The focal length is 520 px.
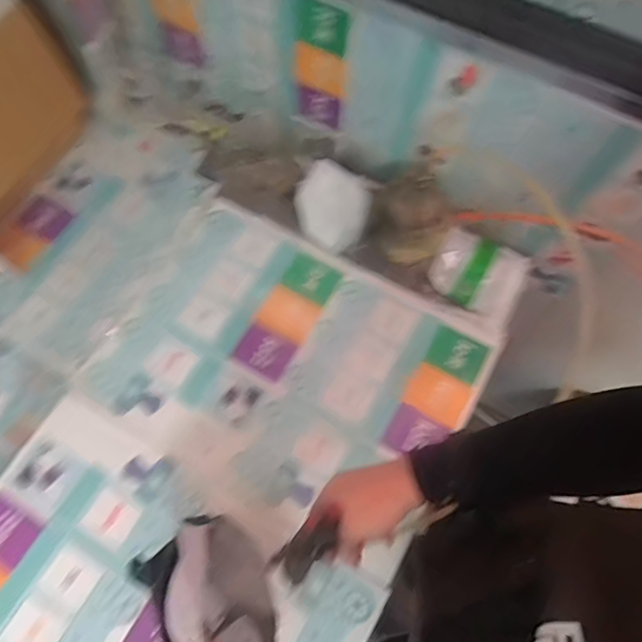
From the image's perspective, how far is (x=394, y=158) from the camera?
2.704ft

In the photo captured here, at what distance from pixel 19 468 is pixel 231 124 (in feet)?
2.125

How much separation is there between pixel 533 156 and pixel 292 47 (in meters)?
0.376

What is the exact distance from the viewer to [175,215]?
88.4 centimetres

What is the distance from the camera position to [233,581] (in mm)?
678

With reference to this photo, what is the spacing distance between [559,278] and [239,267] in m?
0.547

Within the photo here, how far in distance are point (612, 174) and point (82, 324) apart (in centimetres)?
78.5

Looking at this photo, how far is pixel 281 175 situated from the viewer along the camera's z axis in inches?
36.10

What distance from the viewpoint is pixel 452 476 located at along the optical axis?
0.510 meters

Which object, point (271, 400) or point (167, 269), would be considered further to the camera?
point (167, 269)

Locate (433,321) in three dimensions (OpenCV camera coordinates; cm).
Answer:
(17.7, 0.1, 82.3)

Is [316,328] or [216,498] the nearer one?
[216,498]

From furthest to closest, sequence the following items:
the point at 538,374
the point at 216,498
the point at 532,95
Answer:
1. the point at 538,374
2. the point at 216,498
3. the point at 532,95

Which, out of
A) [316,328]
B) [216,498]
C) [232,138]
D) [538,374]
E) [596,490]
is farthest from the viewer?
[538,374]

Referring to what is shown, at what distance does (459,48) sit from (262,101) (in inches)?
14.37

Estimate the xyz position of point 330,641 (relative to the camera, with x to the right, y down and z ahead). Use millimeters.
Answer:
(12, 407, 665)

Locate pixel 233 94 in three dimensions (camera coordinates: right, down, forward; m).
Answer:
(-0.150, -0.390, 0.900)

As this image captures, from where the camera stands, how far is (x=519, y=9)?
22.36 inches

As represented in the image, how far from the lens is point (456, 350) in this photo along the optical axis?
812mm

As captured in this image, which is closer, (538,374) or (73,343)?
(73,343)

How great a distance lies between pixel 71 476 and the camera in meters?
0.730

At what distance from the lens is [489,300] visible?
844 millimetres

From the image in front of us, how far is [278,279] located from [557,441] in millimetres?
499
